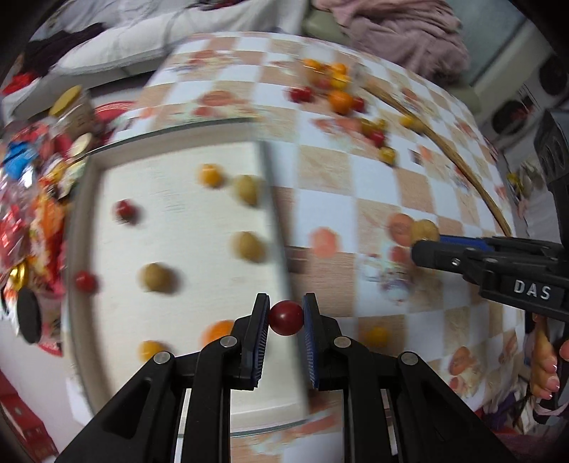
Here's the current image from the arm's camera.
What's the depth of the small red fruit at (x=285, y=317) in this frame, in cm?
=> 11.1 centimeters
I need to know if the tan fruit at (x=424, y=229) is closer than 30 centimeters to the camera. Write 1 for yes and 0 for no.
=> 1
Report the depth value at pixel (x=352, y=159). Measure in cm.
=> 25.0 centimeters
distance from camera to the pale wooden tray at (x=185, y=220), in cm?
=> 19.4 centimeters
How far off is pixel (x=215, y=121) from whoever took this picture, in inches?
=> 7.7 inches
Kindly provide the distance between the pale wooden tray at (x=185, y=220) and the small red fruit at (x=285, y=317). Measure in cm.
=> 14.0 centimeters
